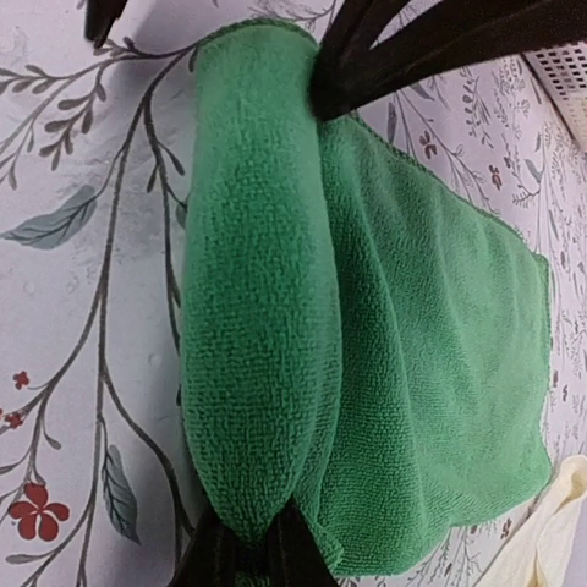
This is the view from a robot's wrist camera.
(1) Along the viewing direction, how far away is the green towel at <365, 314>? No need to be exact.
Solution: 5 inches
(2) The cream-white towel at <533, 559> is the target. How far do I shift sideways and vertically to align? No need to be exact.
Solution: right: 10 inches, down: 9 inches
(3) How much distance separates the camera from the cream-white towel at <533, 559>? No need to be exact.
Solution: 10 inches
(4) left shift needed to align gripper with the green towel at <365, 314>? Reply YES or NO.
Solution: NO
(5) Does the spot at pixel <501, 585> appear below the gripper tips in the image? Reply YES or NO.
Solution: YES
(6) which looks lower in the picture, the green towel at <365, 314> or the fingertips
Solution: the fingertips
